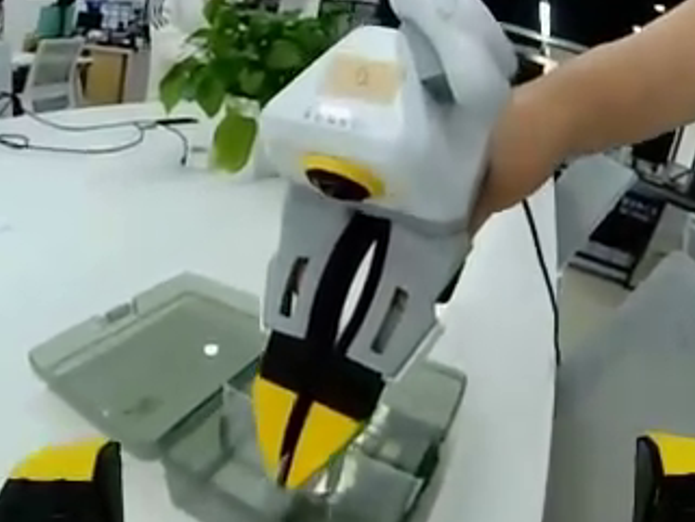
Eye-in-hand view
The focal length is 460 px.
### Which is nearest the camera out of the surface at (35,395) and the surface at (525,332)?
surface at (35,395)

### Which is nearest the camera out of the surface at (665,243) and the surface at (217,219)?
surface at (217,219)

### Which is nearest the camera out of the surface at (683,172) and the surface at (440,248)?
surface at (440,248)

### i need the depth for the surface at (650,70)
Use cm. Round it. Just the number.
19

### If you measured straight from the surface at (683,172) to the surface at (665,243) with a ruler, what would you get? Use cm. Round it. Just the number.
72

